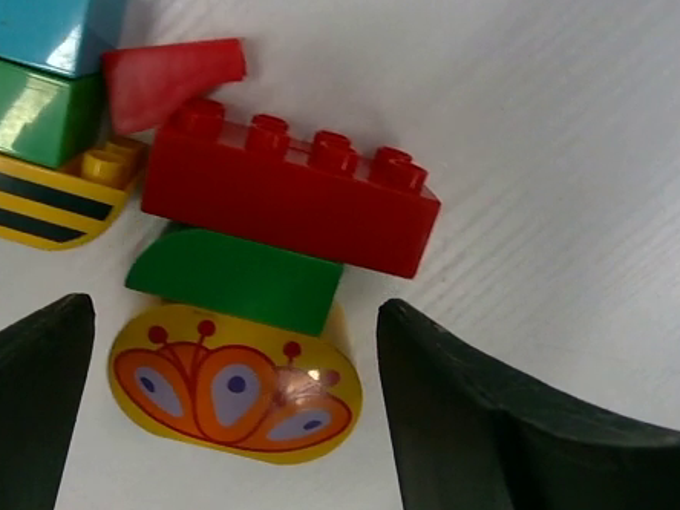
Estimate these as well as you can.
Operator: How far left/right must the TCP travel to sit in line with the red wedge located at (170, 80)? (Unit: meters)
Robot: 0.014 m to the left
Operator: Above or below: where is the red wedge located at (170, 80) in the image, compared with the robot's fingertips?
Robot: above
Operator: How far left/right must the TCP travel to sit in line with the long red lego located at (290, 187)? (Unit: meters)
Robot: 0.014 m to the right
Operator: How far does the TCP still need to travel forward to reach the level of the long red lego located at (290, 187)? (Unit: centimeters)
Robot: 1.0 cm
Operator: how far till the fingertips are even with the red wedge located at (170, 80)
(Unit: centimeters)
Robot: 3.5 cm
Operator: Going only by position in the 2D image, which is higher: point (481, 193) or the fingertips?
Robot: point (481, 193)
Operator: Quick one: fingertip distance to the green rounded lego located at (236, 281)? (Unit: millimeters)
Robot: 15 mm
